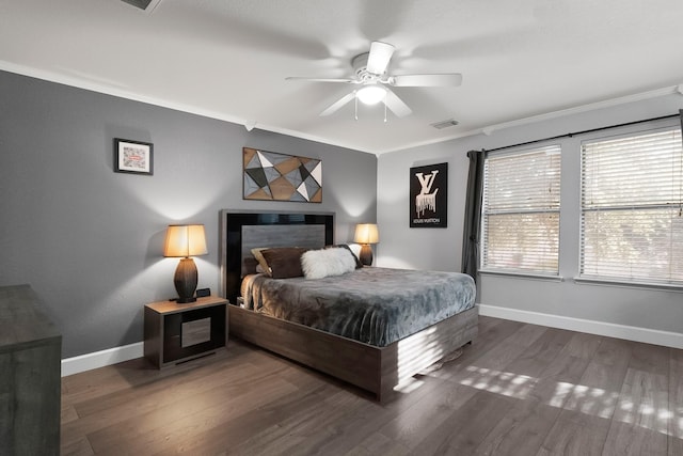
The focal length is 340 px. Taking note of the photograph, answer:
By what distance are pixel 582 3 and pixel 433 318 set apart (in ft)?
7.75

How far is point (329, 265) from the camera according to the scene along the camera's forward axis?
371cm

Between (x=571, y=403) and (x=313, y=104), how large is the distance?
333 cm

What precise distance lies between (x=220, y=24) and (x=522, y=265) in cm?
411

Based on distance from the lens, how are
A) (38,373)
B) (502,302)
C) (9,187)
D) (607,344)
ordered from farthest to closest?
(502,302)
(607,344)
(9,187)
(38,373)

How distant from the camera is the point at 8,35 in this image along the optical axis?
2.25 meters

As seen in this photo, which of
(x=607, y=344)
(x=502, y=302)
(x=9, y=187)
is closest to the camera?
(x=9, y=187)

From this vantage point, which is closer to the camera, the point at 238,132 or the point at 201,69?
the point at 201,69

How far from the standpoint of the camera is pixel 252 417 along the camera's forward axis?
2.17 m

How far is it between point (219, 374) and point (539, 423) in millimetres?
2353

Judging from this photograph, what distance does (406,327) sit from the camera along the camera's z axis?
2590mm

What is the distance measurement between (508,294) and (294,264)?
2.78 meters

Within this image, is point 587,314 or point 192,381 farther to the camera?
point 587,314

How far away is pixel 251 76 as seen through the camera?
2877mm

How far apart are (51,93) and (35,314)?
2.09m

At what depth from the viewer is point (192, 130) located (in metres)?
3.59

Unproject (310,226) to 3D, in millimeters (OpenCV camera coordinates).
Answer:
(-432, -15, 4629)

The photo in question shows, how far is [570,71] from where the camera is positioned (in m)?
2.80

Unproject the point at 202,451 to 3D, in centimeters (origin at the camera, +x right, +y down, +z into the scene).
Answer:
(-76, 121, 183)

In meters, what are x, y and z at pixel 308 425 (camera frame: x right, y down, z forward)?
(-0.20, 1.21, 2.07)

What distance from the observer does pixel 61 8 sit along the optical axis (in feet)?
6.45

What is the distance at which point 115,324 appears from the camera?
10.1 feet

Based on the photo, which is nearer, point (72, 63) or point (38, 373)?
point (38, 373)
